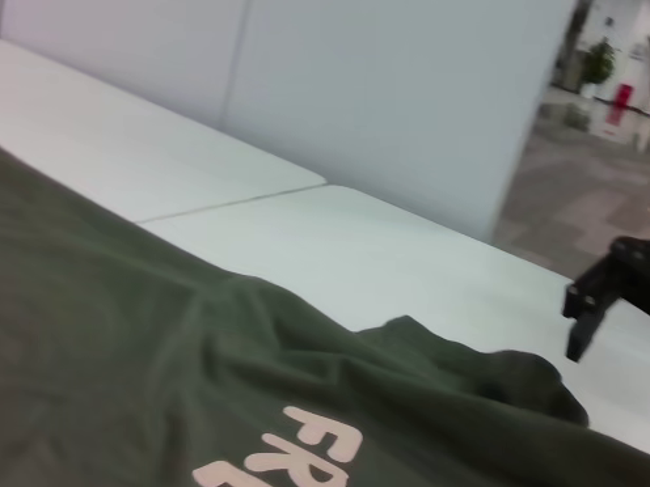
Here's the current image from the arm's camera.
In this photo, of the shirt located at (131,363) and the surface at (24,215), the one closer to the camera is the shirt located at (131,363).
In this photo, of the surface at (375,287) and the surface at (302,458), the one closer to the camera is the surface at (302,458).
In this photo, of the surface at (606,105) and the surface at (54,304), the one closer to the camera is the surface at (54,304).
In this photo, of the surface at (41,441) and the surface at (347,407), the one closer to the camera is the surface at (41,441).
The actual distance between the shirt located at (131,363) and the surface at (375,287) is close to 280 mm.
